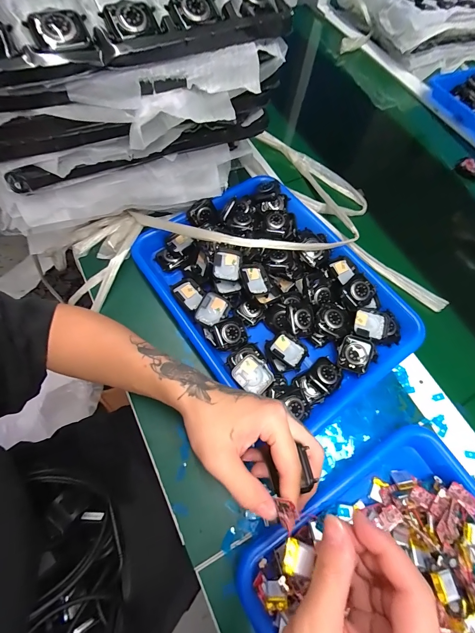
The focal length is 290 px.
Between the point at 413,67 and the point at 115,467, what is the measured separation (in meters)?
0.95

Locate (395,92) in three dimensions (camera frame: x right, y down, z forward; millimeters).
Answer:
(389, -551, 719)

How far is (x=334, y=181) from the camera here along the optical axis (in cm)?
49.4

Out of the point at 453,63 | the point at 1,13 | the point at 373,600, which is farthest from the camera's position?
the point at 453,63

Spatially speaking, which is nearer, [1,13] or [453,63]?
[1,13]

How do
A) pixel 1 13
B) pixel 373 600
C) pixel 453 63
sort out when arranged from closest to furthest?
pixel 373 600
pixel 1 13
pixel 453 63

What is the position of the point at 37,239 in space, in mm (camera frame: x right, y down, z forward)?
(-267, -102, 389)

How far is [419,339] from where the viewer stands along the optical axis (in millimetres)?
352

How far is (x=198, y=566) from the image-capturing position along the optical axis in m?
0.28

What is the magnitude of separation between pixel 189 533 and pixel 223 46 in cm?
47.4

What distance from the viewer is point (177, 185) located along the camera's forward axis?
38.9 cm

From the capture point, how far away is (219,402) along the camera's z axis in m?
0.24

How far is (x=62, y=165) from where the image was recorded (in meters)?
0.31

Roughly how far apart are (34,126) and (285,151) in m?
0.38

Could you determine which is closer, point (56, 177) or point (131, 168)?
point (56, 177)

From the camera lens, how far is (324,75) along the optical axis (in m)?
0.84

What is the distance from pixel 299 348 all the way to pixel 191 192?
26.0 centimetres

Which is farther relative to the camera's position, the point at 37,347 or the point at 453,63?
the point at 453,63

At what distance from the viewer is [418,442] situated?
31.5 cm

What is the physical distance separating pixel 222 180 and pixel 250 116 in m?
0.08

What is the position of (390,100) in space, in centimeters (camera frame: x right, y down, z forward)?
(38.2, -53.9, 72.8)

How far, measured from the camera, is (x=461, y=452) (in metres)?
0.33

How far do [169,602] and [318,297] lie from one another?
49.6 centimetres
